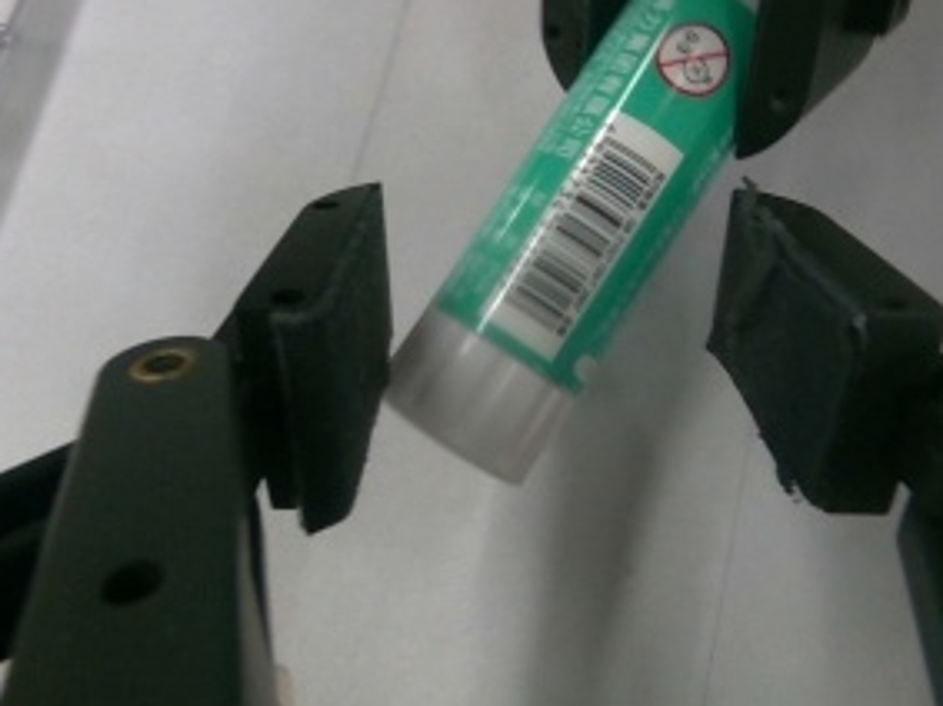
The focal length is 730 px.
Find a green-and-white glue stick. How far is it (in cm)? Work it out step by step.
Position in the image: (504, 348)
Edges: (543, 137), (677, 225)
Apparent span = sqrt((677 - 543)^2 + (225 - 137)^2) = 160 px
Actual span ≈ 2.2 cm
Depth = focal length * actual span / apparent span = 730 * 2.2 / 160 = 10.0 cm
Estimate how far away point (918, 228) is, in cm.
12.9
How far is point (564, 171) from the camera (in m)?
0.095
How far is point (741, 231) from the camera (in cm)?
9.6
